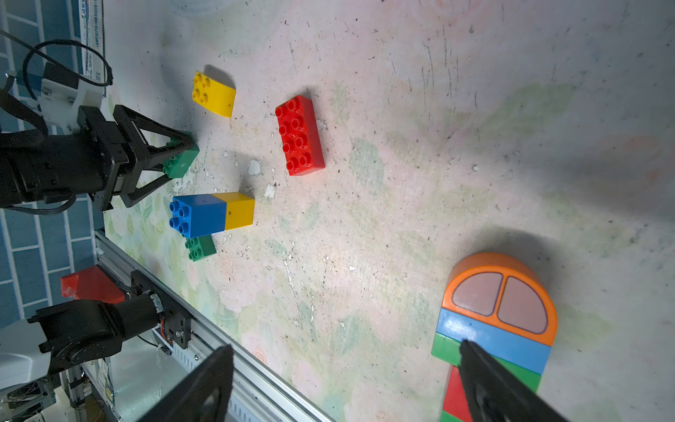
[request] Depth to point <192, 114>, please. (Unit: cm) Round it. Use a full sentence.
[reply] Relative to the camera, point <192, 114> sits at a depth of 34 centimetres.
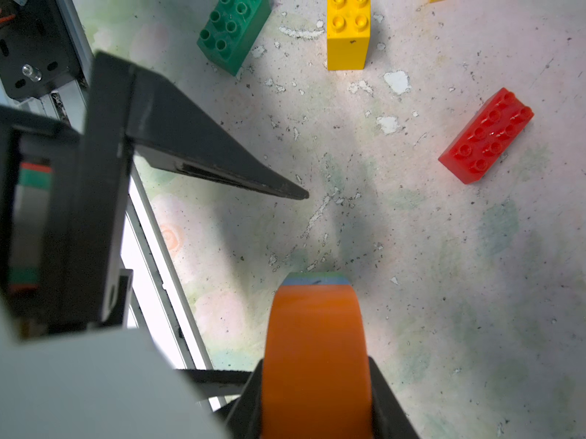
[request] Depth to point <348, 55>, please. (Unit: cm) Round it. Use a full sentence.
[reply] Relative to the camera, point <348, 55> sits at a depth of 20 centimetres.
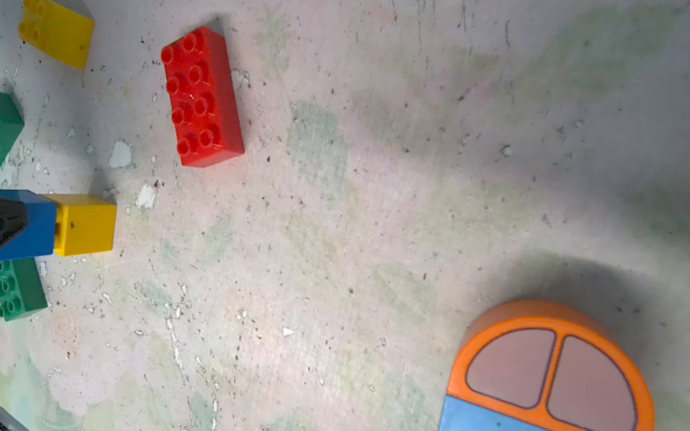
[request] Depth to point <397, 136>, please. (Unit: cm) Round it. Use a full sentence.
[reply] Relative to the camera, point <397, 136> sits at a depth of 21 centimetres.
